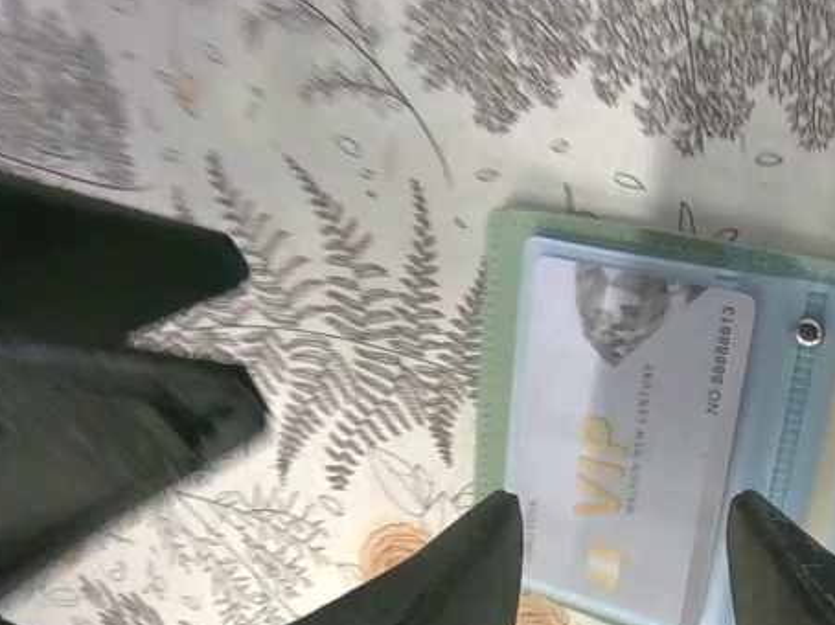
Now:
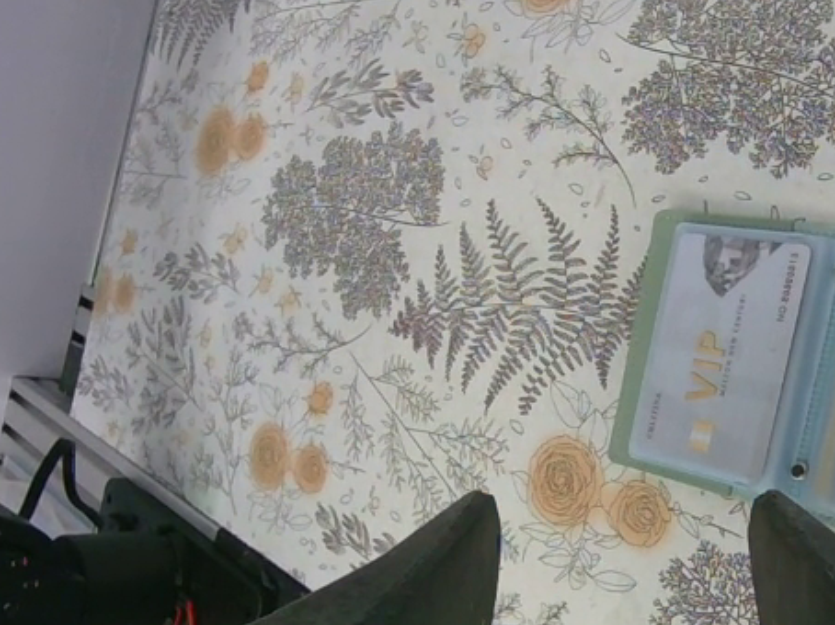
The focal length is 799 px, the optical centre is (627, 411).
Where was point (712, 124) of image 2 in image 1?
[563, 45]
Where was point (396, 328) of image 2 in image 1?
hidden
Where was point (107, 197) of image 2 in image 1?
out of view
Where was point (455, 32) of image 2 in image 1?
out of view
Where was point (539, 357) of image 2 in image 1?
[344, 411]
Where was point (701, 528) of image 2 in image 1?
out of view
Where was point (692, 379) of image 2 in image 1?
[582, 484]
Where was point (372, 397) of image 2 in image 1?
hidden
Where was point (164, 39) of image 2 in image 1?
out of view
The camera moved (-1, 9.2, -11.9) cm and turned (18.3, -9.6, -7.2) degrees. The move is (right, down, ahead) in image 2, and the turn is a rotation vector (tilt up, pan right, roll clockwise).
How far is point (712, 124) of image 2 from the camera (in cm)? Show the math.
Match in image 1: (563, 45)
Lens distortion: small
Without the rotation = (563, 45) rotated by (-18.3, 9.6, 7.2) degrees = (725, 325)
Shift in y = 325 - 124 = 201 px
Pixels from centre = 325 - 411 = -86 px
Depth = (focal length × move down - pixels from centre × move ahead) / shift = (799 × 9.2 - (-86) × (-11.9)) / 201 = (7350.8 - 1023.4) / 201 = 6327.4 / 201 = 31.5 cm
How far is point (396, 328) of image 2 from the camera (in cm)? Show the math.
Match in image 1: hidden, so can't triangulate
Depth ≈ 40.9 cm
